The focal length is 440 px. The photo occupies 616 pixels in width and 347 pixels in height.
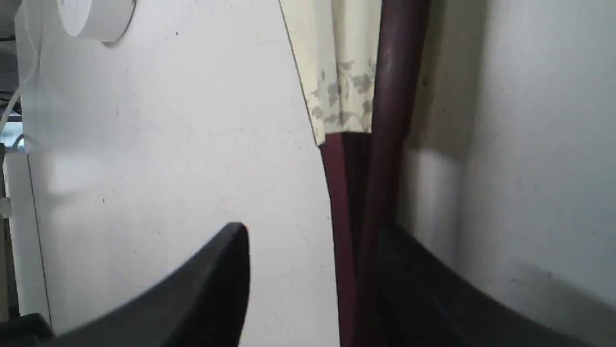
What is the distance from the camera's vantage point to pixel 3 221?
76.6cm

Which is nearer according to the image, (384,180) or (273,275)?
(384,180)

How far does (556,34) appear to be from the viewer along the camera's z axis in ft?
0.382

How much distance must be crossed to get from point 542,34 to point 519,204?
0.160ft

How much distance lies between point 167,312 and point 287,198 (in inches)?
5.63

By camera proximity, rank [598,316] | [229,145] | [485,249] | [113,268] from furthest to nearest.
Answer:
[113,268] → [229,145] → [485,249] → [598,316]

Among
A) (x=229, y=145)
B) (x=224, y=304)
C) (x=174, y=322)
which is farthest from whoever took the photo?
(x=229, y=145)

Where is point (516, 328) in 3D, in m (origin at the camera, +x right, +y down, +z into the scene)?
(0.032, 0.023, 0.068)

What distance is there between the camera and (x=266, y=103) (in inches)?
8.72

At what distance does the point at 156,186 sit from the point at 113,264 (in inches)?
5.72

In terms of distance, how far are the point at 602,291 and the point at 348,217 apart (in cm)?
7.3

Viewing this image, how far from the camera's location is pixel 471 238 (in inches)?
5.60

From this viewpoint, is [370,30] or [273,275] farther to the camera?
[273,275]

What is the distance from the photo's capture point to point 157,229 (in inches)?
13.67

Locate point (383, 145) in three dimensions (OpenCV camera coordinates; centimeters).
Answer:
(2.4, -0.9, 13.9)

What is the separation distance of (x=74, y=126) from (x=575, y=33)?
0.529m

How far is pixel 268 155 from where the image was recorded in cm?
22.4

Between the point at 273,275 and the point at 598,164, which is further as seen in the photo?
the point at 273,275

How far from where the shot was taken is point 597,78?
110mm

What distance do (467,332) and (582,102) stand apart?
0.080 m

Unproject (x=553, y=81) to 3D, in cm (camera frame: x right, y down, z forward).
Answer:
(6.7, -2.5, 11.9)

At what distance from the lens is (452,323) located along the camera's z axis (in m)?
0.069

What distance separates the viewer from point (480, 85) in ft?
0.440
